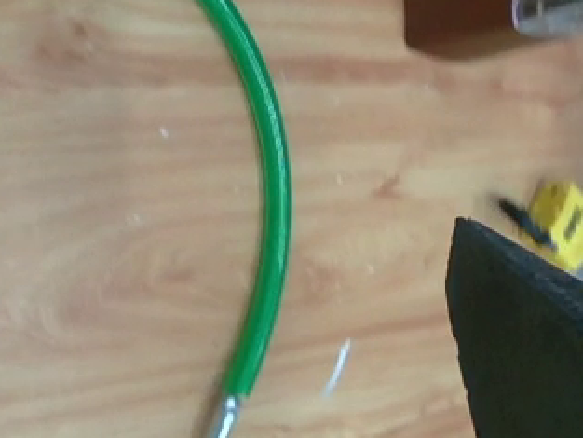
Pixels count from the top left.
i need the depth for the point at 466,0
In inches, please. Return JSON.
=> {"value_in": 16.3}
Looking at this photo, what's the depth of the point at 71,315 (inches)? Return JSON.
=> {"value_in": 13.2}
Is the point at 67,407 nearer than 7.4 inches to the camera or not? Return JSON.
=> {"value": false}
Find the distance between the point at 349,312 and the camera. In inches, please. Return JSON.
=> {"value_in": 17.2}
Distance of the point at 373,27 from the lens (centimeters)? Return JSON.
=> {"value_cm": 43.0}
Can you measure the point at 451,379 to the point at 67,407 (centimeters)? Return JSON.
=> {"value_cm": 24.2}
